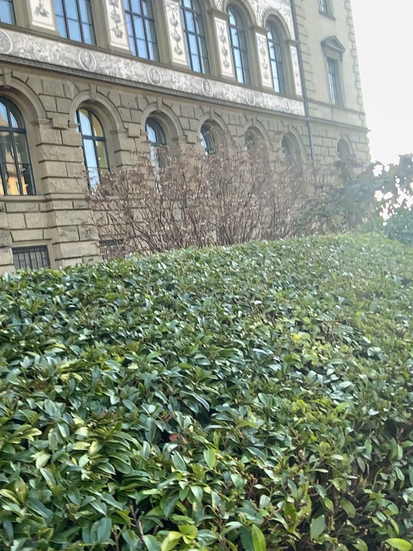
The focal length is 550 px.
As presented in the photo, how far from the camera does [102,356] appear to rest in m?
1.93

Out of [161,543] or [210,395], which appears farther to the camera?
[210,395]

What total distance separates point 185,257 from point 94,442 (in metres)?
1.73

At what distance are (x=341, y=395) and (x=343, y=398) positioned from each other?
20mm

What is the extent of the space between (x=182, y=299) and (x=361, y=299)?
45.7 inches

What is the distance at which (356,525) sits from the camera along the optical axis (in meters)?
1.89

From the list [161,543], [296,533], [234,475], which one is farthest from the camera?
[296,533]

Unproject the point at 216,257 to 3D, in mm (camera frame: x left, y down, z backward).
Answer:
(-56, -103, -3181)

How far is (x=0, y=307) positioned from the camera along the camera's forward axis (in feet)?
6.94

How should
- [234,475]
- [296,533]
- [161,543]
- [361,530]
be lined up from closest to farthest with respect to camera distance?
[161,543] < [234,475] < [296,533] < [361,530]

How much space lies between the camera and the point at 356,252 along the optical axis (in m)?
3.97

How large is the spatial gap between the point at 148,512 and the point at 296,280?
75.4 inches

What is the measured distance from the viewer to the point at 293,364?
7.41 feet

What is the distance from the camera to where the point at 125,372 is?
1902 mm

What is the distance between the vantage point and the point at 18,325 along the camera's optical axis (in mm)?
2018

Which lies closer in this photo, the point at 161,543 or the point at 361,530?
the point at 161,543

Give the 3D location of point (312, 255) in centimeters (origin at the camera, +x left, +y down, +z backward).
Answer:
(-70, -13, -367)

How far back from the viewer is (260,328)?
96.1 inches

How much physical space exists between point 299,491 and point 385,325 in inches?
53.9

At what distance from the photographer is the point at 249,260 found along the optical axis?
3209mm

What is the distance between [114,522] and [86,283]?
1266mm

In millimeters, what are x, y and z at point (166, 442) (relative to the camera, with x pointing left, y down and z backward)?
(122, 514, -1687)
